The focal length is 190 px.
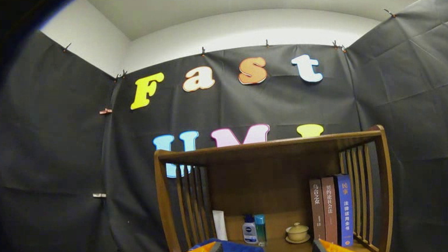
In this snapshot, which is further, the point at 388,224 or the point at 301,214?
the point at 301,214

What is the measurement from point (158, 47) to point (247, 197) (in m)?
1.782

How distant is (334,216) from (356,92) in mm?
1028

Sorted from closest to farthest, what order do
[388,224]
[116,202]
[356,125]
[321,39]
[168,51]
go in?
[388,224] → [356,125] → [116,202] → [321,39] → [168,51]

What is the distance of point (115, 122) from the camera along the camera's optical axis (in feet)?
4.529

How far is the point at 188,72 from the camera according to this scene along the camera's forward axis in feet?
4.665

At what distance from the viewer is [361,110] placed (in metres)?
0.998

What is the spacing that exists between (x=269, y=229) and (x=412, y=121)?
92.1 centimetres

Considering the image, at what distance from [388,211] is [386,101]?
880 mm

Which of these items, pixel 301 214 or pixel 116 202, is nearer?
pixel 301 214

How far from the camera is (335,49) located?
4.045ft

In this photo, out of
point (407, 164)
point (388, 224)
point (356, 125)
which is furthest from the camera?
point (356, 125)

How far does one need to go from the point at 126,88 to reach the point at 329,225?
5.751ft

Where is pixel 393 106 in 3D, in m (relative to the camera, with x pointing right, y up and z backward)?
(0.896, 0.185, -0.742)

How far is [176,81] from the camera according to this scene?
141.0cm

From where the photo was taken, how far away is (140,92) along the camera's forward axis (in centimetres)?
144.8

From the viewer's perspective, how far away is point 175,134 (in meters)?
1.226

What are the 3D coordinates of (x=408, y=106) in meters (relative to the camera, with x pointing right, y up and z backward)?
(0.908, 0.186, -0.639)

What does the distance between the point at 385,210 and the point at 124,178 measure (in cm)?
143.2

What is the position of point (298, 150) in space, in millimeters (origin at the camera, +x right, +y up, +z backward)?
(207, -75, -499)

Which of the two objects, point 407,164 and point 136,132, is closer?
point 407,164

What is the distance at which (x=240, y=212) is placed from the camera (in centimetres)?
67.1

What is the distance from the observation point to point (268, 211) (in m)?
0.640
